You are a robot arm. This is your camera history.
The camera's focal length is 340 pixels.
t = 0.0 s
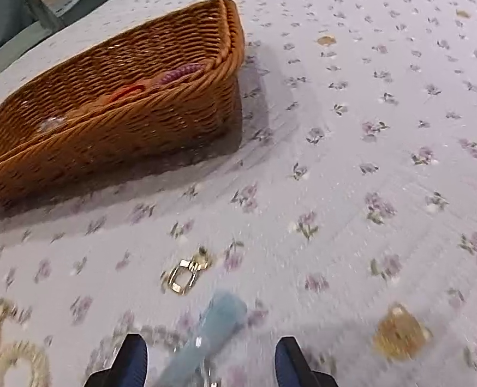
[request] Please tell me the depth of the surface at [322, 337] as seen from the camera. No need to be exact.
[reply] 12 centimeters
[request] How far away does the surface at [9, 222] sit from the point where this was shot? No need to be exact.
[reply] 25 centimeters
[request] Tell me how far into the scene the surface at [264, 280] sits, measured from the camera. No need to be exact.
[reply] 15 centimeters
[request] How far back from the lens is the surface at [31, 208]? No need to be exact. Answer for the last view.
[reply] 25 centimeters
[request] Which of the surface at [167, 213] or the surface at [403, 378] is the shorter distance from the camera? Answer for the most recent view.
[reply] the surface at [403, 378]
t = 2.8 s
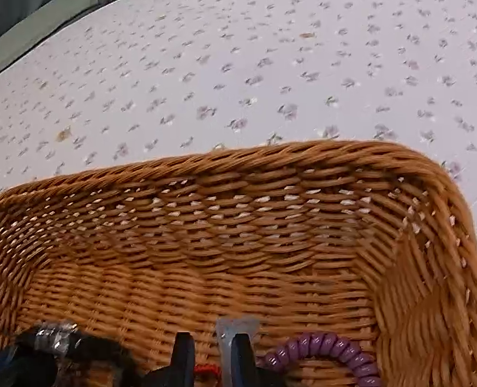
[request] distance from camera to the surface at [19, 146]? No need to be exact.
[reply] 36 centimeters
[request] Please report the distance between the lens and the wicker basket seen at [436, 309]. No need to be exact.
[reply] 10 centimeters
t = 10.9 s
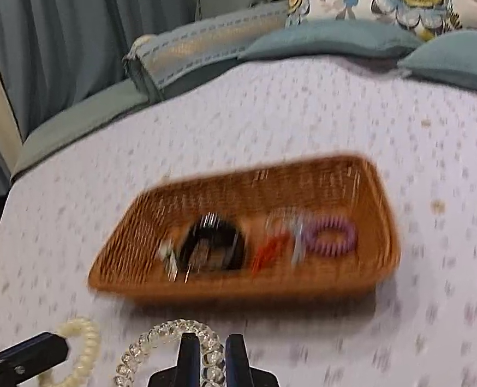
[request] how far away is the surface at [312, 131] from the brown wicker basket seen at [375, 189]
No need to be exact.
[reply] 31 centimeters
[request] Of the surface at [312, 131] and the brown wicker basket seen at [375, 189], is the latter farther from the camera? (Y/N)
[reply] N
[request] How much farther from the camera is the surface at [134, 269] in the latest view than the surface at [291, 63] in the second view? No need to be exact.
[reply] 6 centimeters
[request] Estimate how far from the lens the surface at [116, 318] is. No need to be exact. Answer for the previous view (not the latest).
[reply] 17 centimeters
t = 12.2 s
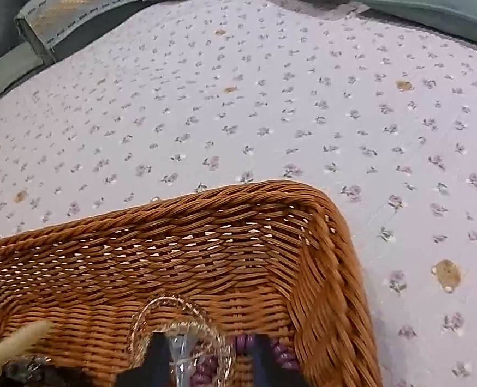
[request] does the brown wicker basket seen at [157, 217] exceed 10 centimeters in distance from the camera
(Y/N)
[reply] Y
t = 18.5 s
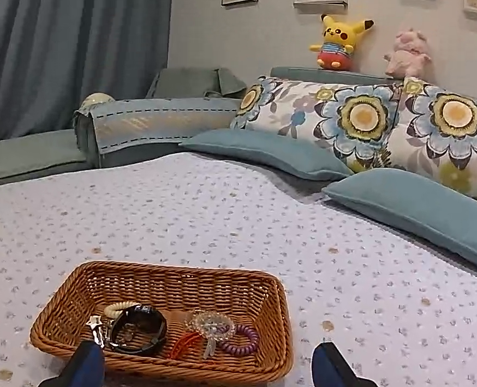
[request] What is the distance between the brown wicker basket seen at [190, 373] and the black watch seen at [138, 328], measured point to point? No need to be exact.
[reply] 12 centimeters
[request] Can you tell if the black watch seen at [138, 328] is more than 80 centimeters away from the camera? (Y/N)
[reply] N
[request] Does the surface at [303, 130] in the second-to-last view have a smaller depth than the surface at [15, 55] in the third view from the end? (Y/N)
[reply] Y
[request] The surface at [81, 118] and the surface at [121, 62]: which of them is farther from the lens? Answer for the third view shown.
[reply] the surface at [121, 62]
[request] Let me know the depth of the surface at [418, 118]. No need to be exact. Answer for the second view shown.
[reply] 22 centimeters
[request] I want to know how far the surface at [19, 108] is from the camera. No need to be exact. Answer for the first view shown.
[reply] 34 centimeters
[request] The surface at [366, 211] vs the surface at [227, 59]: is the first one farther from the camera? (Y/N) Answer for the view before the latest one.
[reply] N
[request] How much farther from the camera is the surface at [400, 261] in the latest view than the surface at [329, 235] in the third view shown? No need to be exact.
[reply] 30 centimeters
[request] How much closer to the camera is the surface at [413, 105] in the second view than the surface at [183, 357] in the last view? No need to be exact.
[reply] 12 centimeters
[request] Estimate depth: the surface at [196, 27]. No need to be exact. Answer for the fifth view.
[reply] 220 centimeters
